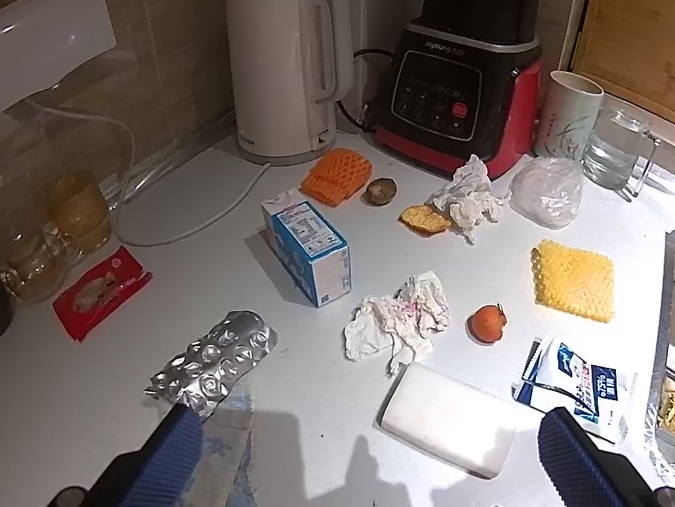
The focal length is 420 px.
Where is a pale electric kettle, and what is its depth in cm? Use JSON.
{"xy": [289, 31], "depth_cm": 41.0}
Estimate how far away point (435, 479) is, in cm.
29.3
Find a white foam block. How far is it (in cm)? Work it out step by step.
Pixel: (449, 419)
Opposite edges: (436, 457), (465, 384)
Size in the image = sqrt((465 - 436)**2 + (457 - 384)**2) = 79 px
True size ~ 6.2 cm
Depth = focal length * true size / size in the image = 420 * 6.2 / 79 = 33.0 cm
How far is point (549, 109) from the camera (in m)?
0.516
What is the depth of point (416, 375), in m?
0.328
